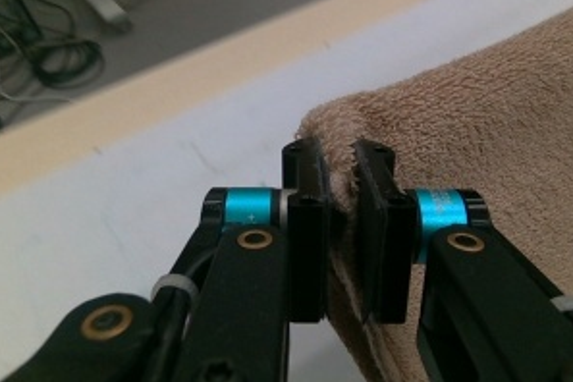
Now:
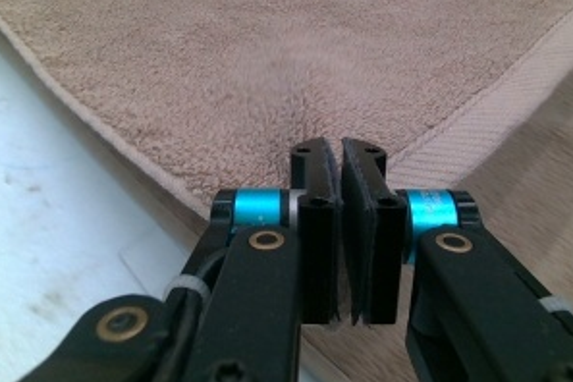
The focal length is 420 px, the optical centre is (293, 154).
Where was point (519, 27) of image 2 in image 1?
out of view
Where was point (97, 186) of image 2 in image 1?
out of view
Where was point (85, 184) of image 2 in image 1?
out of view
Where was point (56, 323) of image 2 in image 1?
out of view
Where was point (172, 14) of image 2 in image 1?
hidden
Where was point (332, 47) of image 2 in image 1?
hidden
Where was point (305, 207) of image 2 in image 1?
on the gripper
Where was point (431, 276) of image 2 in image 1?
on the gripper
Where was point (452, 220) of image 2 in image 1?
on the gripper
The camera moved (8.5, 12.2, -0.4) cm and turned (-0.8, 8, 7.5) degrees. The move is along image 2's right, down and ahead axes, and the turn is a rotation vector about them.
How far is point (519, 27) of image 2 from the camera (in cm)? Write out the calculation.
Match in image 1: out of view, so can't triangulate
Depth by eye ≈ 22.0 cm
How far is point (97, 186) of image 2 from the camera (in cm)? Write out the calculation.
Match in image 1: out of view, so can't triangulate
Depth by eye ≈ 18.6 cm
